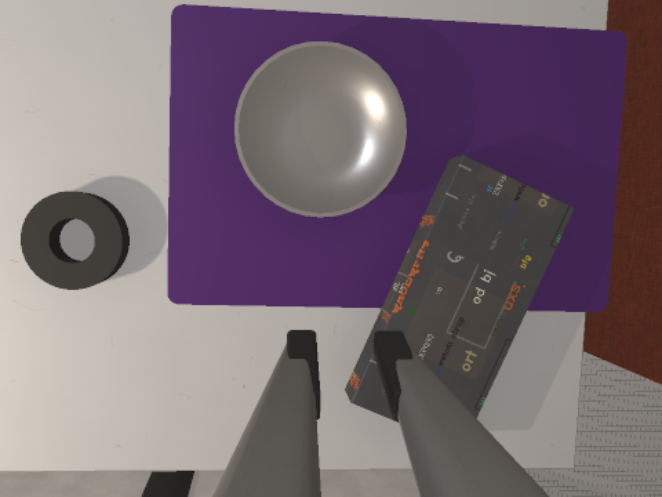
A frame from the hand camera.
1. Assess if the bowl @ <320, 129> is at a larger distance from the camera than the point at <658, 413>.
No.
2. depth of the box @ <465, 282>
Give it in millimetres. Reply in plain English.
The distance from the camera to the box @ <465, 282> is 363 millimetres.
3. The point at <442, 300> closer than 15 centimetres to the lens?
No.
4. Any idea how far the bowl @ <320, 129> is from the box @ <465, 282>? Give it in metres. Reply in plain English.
Taking depth into account, the bowl @ <320, 129> and the box @ <465, 282> are 0.157 metres apart.
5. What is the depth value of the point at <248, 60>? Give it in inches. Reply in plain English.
The distance from the camera to the point at <248, 60> is 14.1 inches.
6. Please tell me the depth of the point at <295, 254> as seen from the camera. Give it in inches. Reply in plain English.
From the viewpoint of this photo, the point at <295, 254> is 14.7 inches away.
